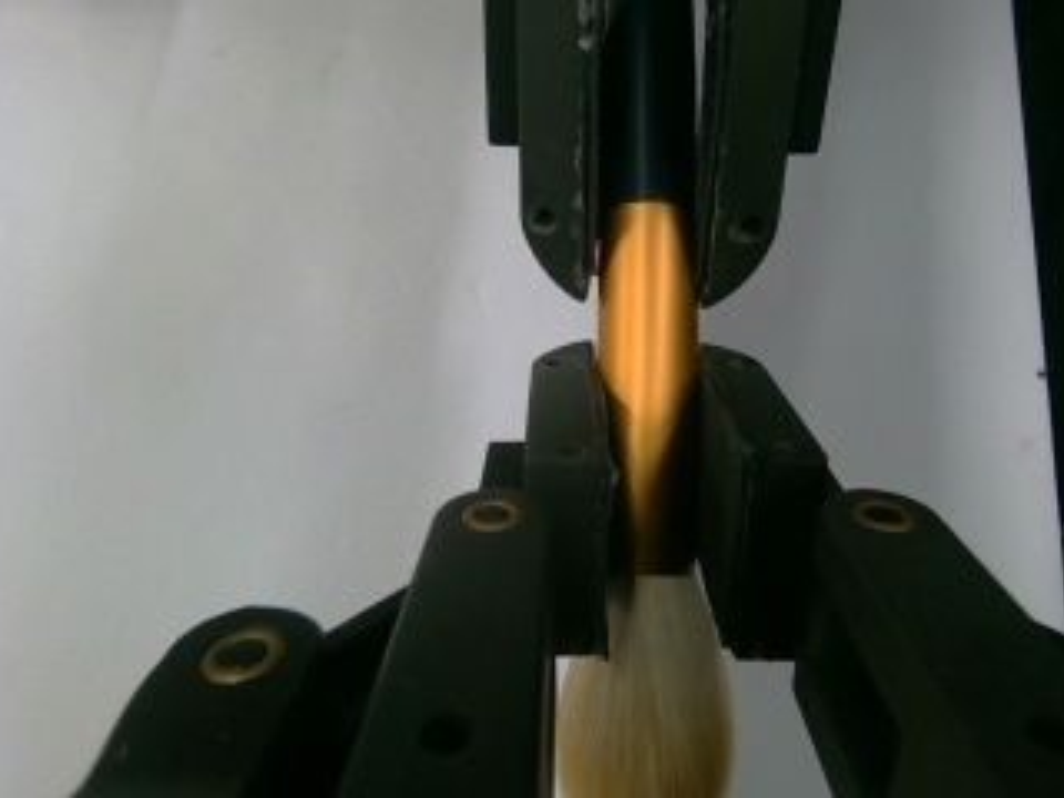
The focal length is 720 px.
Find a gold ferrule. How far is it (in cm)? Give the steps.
Location: (650, 357)
Edges: (648, 204), (648, 573)
Size in the image = 573 − 204 = 369 px
Actual size ≈ 4.6 cm
Depth = focal length × actual size ÷ size in the image = 720 × 4.6 ÷ 369 = 9.0 cm
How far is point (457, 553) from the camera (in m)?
0.069
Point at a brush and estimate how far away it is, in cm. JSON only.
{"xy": [643, 736], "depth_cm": 8.2}
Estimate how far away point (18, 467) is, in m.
0.190
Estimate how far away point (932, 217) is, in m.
0.198
